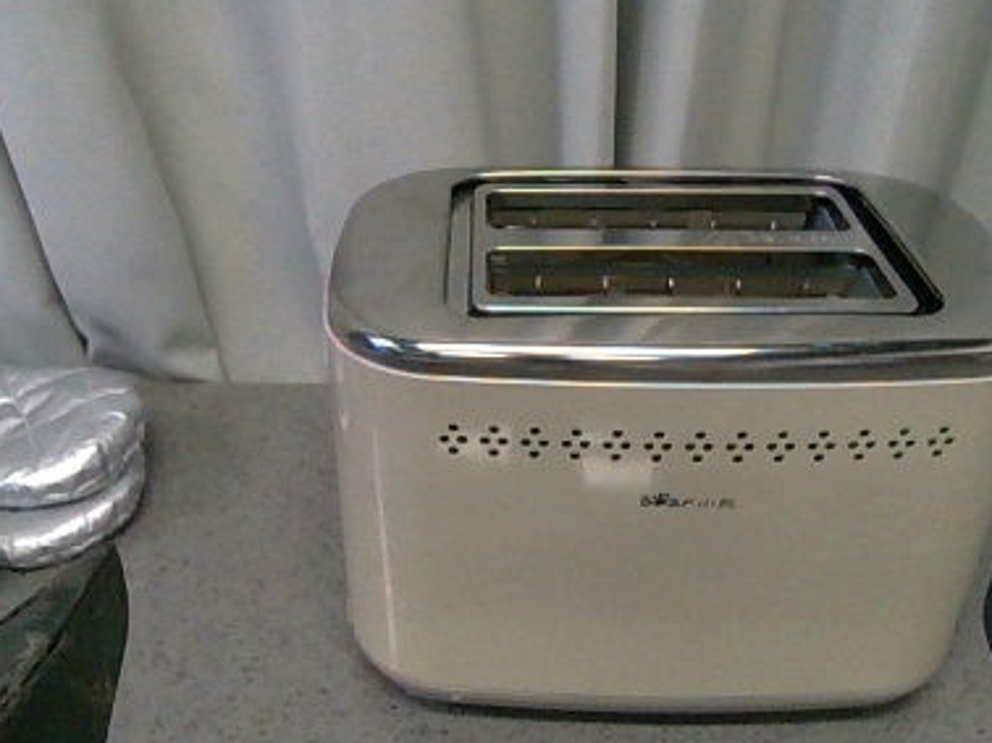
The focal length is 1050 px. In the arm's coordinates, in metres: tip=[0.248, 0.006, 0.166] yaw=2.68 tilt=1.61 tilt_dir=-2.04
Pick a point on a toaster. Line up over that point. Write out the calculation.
Toaster: pixel (686, 481)
Where the gripper would land: below the image
Error right in the image ≈ 0.066 m
Error up in the image ≈ 0.206 m
Image right, in the arm's axes = (cos(yaw), sin(yaw)) = (cos(2.68), sin(2.68)) = (-0.895, 0.445)
Image up, in the arm's axes = (-sin(yaw), cos(yaw)) = (-0.445, -0.895)
Move = error right × image right + error up × image up = 0.066 × (-0.895, 0.445) + 0.206 × (-0.445, -0.895) = (-0.151, -0.155) m
Target = tip + move = (0.248, 0.006) + (-0.151, -0.155) = (0.097, -0.149) m
Length of the move = √((-0.151)² + (-0.155)²) = 0.216 m
Already lined up (within 0.02 m)? 0.216 ≥ 0.02, so no
